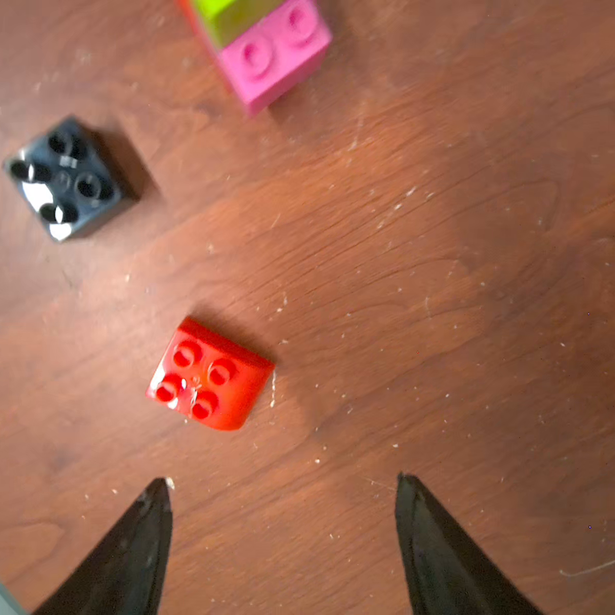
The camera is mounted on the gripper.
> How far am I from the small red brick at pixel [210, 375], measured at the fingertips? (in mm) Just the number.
66
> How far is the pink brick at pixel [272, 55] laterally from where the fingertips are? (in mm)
6 left
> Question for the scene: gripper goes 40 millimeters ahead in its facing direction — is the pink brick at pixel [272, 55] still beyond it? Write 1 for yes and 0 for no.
1
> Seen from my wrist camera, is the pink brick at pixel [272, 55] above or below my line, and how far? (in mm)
104 up
